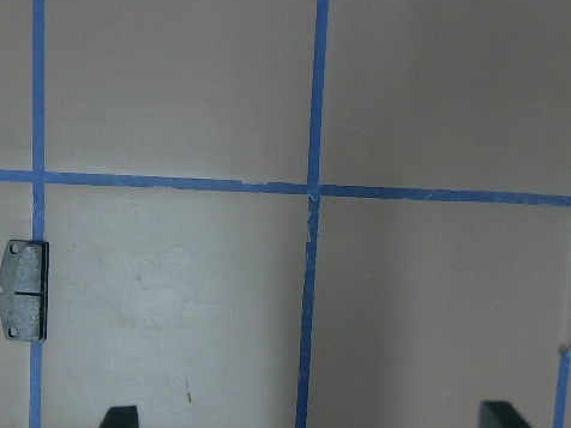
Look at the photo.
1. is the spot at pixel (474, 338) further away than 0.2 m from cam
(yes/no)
yes
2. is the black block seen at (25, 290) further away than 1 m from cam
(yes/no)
no
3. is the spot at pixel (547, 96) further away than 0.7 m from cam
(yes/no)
no
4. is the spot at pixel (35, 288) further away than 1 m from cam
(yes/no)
no
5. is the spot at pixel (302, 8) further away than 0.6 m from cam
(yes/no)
no
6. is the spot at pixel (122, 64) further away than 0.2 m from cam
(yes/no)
yes
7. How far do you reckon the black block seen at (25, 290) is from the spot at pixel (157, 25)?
roughly 0.256 m
